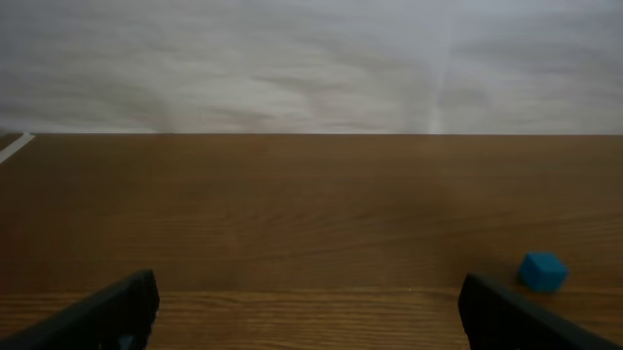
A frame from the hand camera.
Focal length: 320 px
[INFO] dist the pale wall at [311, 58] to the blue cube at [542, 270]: 45.7 centimeters
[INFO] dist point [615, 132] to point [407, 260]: 64.2 centimeters
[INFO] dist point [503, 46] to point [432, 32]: 13.5 centimeters
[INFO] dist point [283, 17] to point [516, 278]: 49.8 centimeters
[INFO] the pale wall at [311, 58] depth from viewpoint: 56.7 centimeters
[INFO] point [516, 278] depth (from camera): 32.2 centimeters
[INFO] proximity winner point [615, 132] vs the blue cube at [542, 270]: The blue cube at [542, 270]
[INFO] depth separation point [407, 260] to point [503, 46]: 21.6 centimeters
